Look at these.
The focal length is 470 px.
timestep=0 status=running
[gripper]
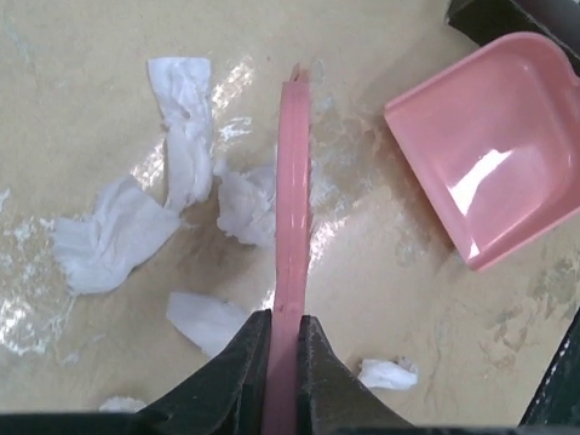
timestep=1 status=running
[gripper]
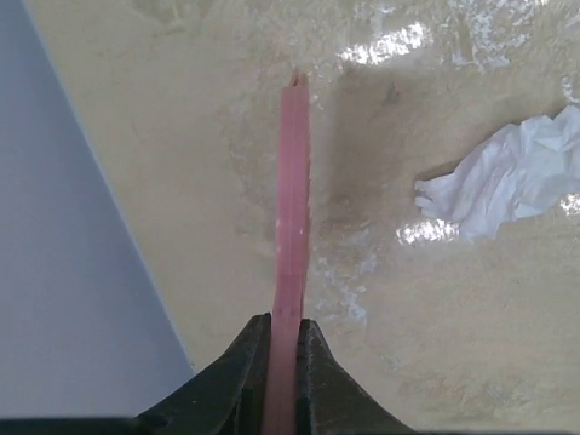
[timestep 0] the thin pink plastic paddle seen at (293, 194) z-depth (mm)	153
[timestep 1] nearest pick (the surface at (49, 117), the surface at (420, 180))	surface at (420, 180)
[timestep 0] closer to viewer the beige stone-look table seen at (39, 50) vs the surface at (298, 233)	surface at (298, 233)
